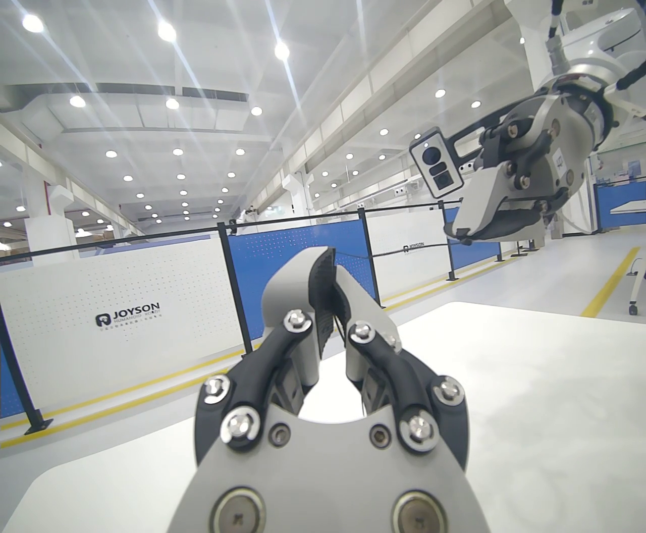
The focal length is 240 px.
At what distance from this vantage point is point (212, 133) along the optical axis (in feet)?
17.08

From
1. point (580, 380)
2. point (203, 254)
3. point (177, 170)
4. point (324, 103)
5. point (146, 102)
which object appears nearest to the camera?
point (580, 380)

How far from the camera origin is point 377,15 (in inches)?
146.57

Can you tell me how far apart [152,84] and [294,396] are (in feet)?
19.11

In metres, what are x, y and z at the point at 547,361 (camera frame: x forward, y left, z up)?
(0.371, -0.356, -0.155)

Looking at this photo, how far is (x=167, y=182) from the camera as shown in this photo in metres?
6.26

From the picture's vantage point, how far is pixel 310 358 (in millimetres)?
92

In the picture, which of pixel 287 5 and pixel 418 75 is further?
pixel 418 75

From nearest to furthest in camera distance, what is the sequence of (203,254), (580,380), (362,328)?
(362,328), (580,380), (203,254)

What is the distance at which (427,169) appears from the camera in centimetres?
25.0

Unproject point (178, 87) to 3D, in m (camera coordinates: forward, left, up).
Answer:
(4.105, 2.695, 3.213)

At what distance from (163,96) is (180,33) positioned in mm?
1208

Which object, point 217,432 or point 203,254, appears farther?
point 203,254

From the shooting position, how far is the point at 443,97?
444.4cm

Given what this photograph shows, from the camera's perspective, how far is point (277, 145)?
19.309 ft

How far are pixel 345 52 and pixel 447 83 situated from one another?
1.97 metres

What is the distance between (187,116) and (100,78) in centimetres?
144.3

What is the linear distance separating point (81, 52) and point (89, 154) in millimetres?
2245

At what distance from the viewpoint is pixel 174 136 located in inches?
195.69

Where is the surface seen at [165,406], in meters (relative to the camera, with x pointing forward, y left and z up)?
(1.566, 1.101, -0.944)

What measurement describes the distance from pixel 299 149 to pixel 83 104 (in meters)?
4.22

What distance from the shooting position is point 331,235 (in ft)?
7.89
